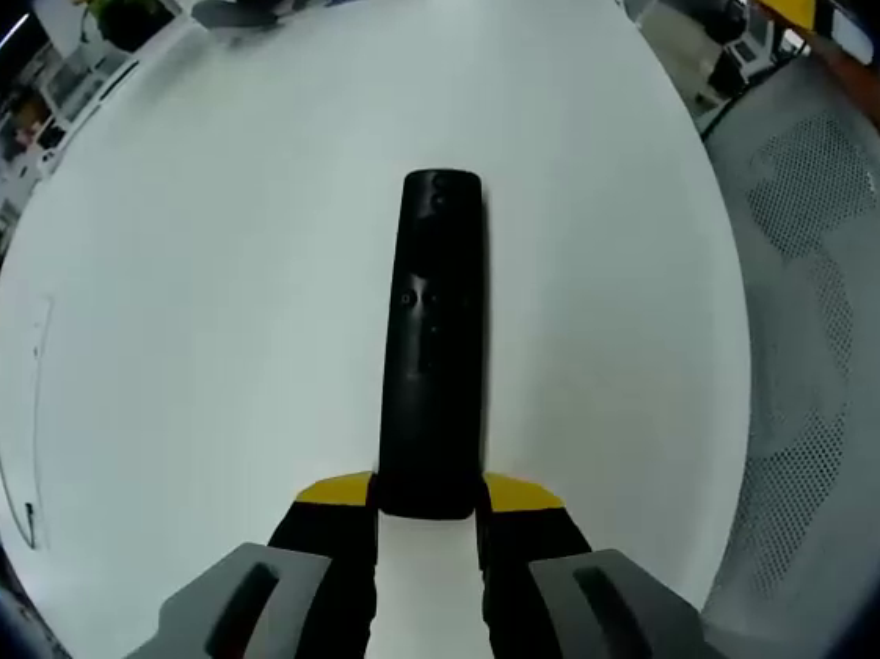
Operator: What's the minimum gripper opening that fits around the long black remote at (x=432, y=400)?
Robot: 3.6cm
